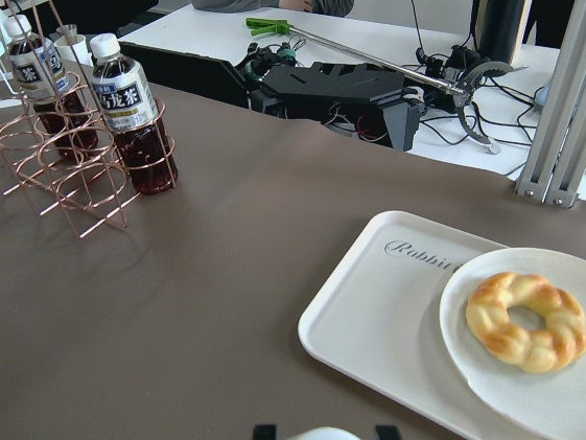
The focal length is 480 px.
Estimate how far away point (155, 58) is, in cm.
95.9
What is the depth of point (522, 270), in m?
0.498
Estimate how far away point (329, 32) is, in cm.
132.2
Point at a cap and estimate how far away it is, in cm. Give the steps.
Location: (106, 45)
Endpoints: (91, 48), (117, 41)
Size in pixels = √((117 − 91)² + (48 − 41)²) = 27 px
Actual size ≈ 3.0 cm
Distance from the camera = focal length × actual size / size in pixels = 480 × 3.0 / 27 = 53.3 cm
